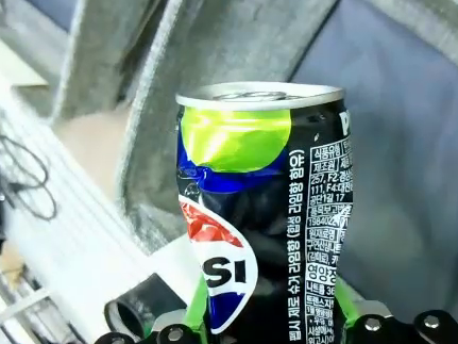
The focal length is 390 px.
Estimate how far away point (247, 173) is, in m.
0.093
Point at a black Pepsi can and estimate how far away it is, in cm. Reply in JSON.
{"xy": [266, 241], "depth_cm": 10.0}
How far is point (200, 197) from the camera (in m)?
0.098
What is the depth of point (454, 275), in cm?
24.2
